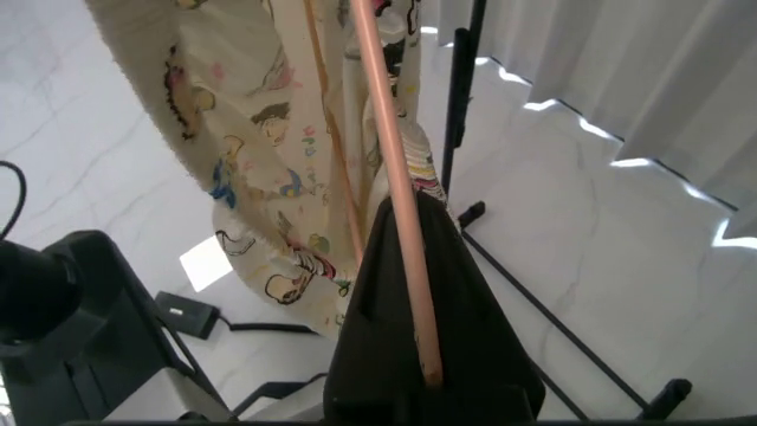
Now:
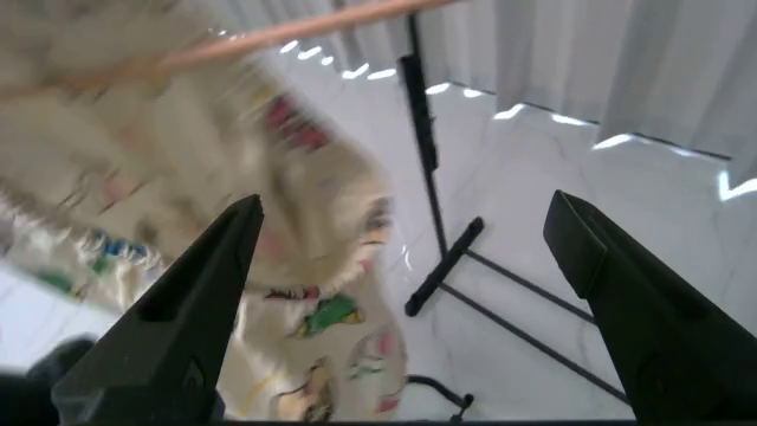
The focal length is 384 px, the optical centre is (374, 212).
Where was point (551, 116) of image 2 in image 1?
[579, 121]
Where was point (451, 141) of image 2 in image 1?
[474, 119]
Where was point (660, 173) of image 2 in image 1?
[666, 205]
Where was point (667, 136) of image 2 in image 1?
[685, 172]
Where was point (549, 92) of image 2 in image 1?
[585, 97]
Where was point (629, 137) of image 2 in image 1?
[649, 163]
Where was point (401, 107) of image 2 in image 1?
[434, 71]
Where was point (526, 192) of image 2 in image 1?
[534, 190]
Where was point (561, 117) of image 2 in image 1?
[588, 124]
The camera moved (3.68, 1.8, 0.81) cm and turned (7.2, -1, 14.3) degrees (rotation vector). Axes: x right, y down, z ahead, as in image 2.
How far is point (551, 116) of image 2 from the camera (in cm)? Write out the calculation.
Same point in image 1: (579, 121)
Lens distortion: small
With the camera's turn undone = (579, 121) rotated by (-7.2, 1, -14.3) degrees = (559, 122)
Shift in x = 559 - 551 = 8 px, too small to triangulate
Depth by eye: about 143.5 cm
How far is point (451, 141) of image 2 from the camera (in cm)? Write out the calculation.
Same point in image 1: (474, 119)
Lens distortion: small
With the camera's turn undone = (474, 119) rotated by (-7.2, 1, -14.3) degrees = (459, 146)
Shift in x = 459 - 451 = 8 px, too small to triangulate
Depth by eye: about 152.4 cm
